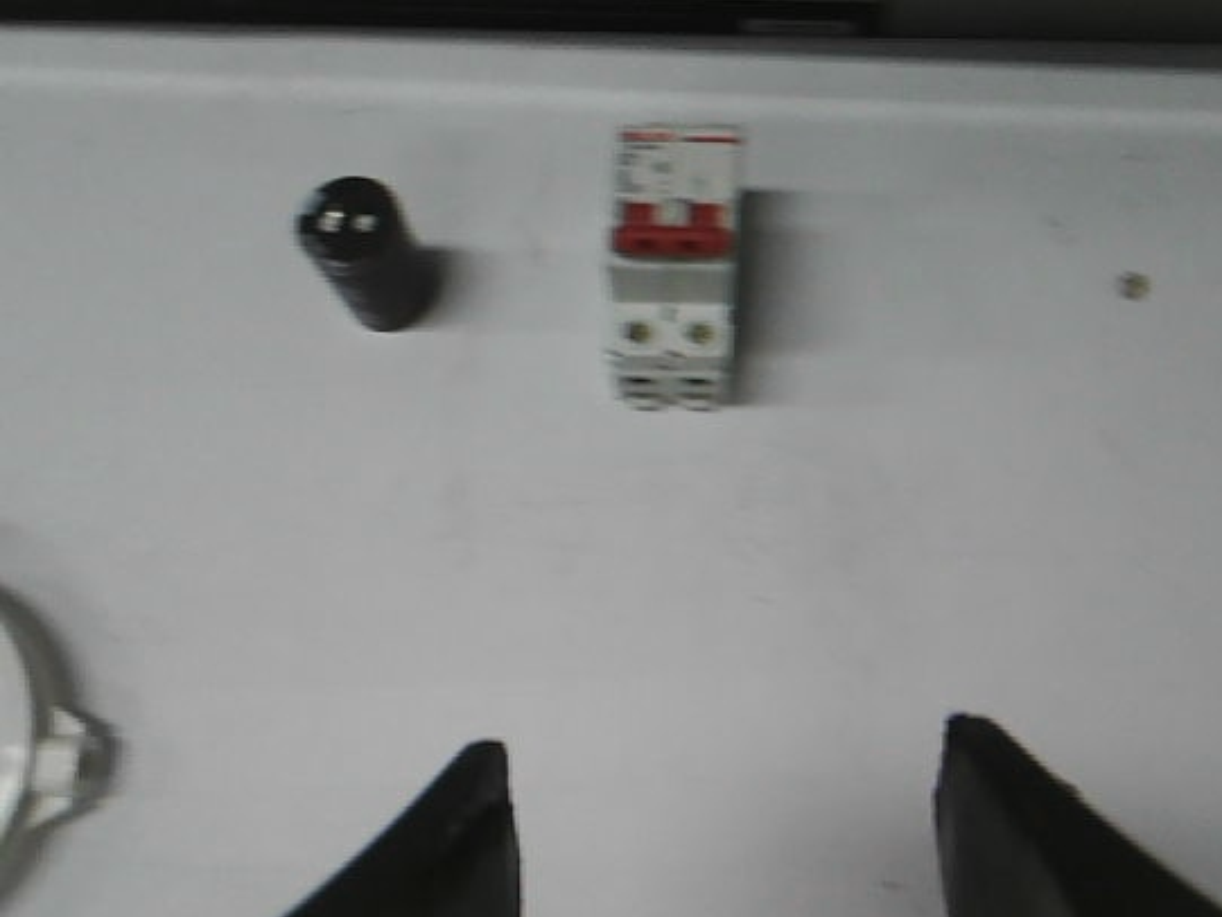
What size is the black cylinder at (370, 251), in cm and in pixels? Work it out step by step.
Physical size: about 4.9 cm
Edge pixels: (323, 188), (419, 317)
Size in pixels = sqrt((419 - 323)^2 + (317 - 188)^2) = 161 px
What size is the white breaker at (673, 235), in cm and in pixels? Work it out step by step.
Physical size: about 8.2 cm
Edge pixels: (666, 402), (678, 126)
Size in pixels = sqrt((678 - 666)^2 + (402 - 126)^2) = 276 px
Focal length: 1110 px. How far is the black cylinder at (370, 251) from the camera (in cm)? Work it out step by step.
Distance from the camera = focal length * physical size / size in pixels = 1110 * 4.9 / 161 = 33.8 cm
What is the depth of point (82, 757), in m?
0.33
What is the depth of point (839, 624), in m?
0.34
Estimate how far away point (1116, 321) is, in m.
0.37
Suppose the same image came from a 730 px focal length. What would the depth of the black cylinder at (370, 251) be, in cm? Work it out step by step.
Distance from the camera = focal length * physical size / size in pixels = 730 * 4.9 / 161 = 22.2 cm
